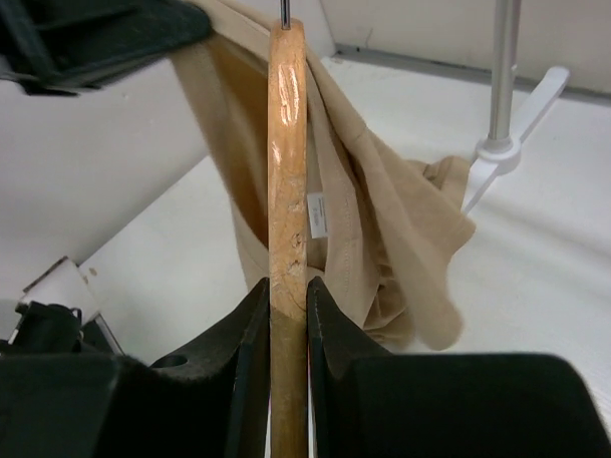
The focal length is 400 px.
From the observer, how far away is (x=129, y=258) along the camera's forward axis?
2.276 ft

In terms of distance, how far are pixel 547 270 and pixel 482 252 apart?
0.070m

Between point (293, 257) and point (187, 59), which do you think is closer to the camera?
point (293, 257)

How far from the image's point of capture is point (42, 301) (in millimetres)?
698

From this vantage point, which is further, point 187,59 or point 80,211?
point 80,211

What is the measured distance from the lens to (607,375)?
350 millimetres

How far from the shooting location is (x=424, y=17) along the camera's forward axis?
71.3cm

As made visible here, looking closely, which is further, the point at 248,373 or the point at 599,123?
the point at 599,123

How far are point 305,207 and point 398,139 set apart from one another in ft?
1.875

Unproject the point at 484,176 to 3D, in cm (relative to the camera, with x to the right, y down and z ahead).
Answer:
(23.2, -6.8, 51.3)

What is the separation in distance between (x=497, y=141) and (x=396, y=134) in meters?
0.179

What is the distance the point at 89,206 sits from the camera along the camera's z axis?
729 millimetres

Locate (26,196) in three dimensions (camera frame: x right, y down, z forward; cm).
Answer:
(-46.5, -5.3, 65.4)

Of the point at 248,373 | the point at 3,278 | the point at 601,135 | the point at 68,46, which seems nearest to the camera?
the point at 248,373

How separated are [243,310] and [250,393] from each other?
3.1 cm

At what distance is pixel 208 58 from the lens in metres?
0.217

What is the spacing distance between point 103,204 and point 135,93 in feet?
0.704

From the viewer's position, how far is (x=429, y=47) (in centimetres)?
75.2

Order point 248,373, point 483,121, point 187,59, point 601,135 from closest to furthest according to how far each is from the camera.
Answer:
point 248,373 → point 187,59 → point 601,135 → point 483,121

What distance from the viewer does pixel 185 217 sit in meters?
0.713

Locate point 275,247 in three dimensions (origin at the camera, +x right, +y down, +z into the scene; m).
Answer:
(-0.009, 0.005, 0.115)

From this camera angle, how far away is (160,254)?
2.203 feet

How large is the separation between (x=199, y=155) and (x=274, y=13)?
1.085ft
